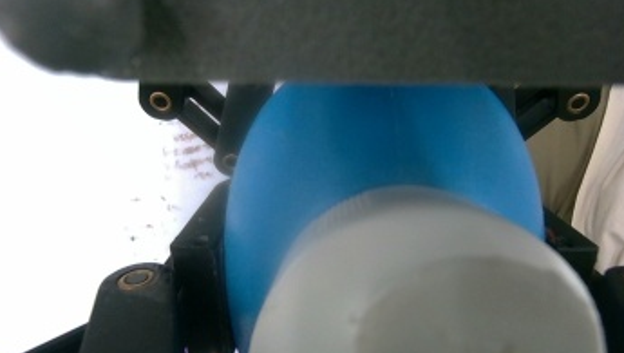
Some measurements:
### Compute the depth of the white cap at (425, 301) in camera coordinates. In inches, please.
2.2 in

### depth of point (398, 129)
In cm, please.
7.8 cm

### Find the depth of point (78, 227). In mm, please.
322 mm

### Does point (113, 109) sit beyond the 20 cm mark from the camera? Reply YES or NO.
YES

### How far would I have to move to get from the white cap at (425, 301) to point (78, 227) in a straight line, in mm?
336 mm

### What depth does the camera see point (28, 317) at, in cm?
32.7 cm

